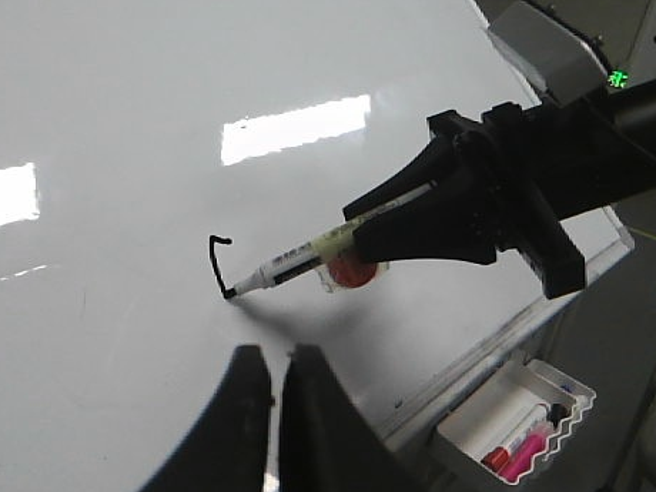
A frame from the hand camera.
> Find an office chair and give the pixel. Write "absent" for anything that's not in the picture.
absent
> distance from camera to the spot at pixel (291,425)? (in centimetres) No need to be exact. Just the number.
10
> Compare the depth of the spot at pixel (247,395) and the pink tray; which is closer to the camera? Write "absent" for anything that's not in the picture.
absent
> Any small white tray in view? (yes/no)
Yes
